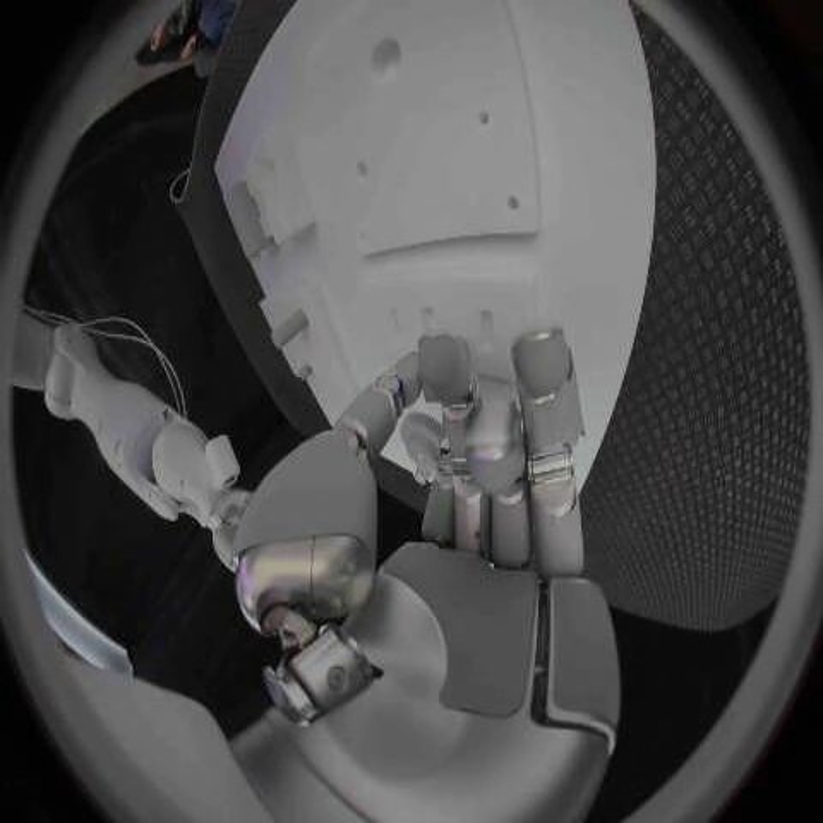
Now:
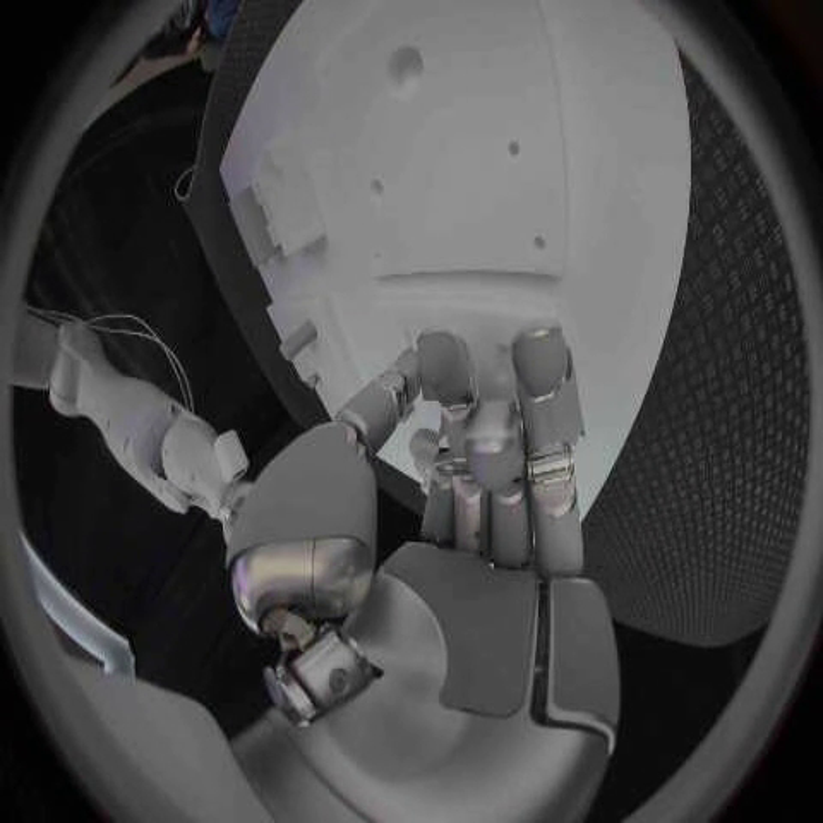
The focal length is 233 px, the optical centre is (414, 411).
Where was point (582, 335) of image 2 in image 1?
[562, 294]
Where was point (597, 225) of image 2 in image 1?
[568, 184]
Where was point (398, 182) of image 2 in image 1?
[382, 162]
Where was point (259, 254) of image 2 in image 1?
[252, 247]
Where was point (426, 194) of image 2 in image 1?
[407, 171]
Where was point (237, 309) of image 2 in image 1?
[231, 309]
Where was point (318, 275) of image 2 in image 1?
[308, 262]
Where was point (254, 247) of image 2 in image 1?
[247, 238]
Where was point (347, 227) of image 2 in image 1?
[335, 211]
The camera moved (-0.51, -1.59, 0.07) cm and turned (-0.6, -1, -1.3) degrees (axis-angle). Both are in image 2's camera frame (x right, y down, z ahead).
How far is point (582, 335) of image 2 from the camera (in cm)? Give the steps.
Same point in image 1: (562, 294)
Lens distortion: too large to triangulate
Depth by eye: about 9.2 cm
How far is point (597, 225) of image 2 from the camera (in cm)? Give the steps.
Same point in image 1: (568, 184)
Lens distortion: too large to triangulate
Depth by eye: about 6.3 cm
